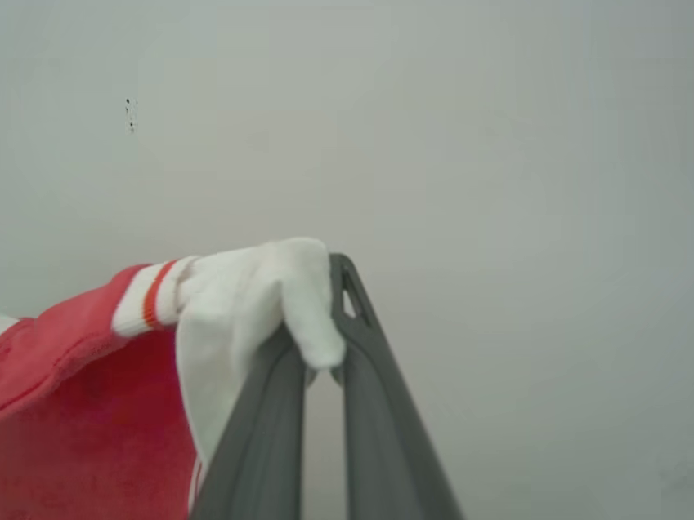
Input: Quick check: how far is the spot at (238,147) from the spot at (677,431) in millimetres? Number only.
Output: 591
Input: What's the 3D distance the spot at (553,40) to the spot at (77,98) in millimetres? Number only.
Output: 498
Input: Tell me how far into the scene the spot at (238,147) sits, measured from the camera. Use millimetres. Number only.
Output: 419
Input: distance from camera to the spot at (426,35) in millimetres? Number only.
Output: 369
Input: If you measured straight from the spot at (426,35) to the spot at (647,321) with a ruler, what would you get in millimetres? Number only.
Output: 372
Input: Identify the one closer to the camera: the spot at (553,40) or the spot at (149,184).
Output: spot at (553,40)
